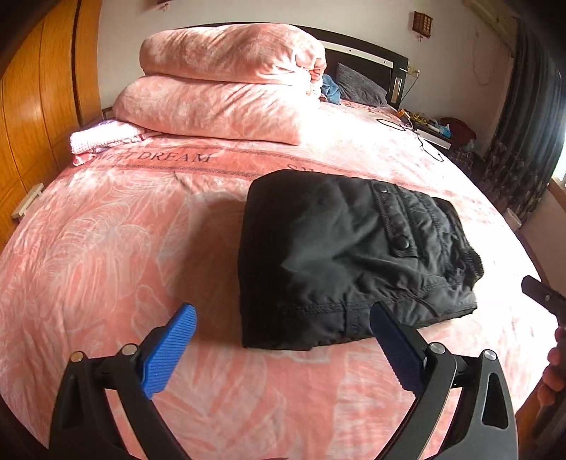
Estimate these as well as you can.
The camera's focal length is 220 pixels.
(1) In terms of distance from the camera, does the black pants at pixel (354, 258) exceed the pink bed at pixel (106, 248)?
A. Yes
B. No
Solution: B.
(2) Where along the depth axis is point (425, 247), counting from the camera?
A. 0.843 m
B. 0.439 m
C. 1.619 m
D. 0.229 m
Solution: D.
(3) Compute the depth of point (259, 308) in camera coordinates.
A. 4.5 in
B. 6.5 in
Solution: B.
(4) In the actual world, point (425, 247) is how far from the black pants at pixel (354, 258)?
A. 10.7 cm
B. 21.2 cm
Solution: A.
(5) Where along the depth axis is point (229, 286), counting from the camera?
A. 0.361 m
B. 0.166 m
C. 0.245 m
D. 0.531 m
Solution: C.
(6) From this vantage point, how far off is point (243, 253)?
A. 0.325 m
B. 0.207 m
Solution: B.
